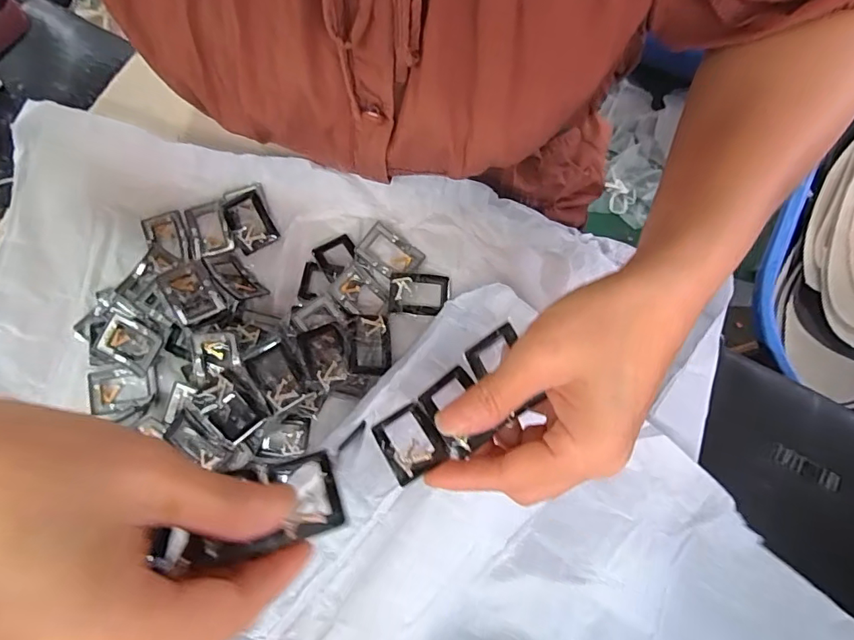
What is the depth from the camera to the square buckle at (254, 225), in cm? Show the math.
Edge pixels: (235, 191), (261, 249)
Actual size parallel to the image plane ~ 4.5 cm
Apparent size = sqrt((261 - 235)**2 + (249 - 191)**2) = 64 px
Focal length ~ 480 px
Depth = focal length * actual size / apparent size = 480 * 4.5 / 64 = 33.8 cm
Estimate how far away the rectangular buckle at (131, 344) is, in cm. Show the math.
Edge pixels: (102, 329), (156, 358)
Actual size parallel to the image plane ~ 3.9 cm
Apparent size = sqrt((156 - 102)**2 + (358 - 329)**2) = 61 px
Depth = focal length * actual size / apparent size = 480 * 3.9 / 61 = 30.7 cm
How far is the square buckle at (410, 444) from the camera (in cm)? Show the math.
Edge pixels: (392, 413), (427, 471)
Actual size parallel to the image plane ~ 3.3 cm
Apparent size = sqrt((427 - 392)**2 + (471 - 413)**2) = 68 px
Depth = focal length * actual size / apparent size = 480 * 3.3 / 68 = 23.3 cm
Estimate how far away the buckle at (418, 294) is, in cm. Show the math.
Edge pixels: (388, 294), (448, 294)
Actual size parallel to the image plane ~ 4.0 cm
Apparent size = 448 - 388 = 60 px
Depth = focal length * actual size / apparent size = 480 * 4.0 / 60 = 32.0 cm
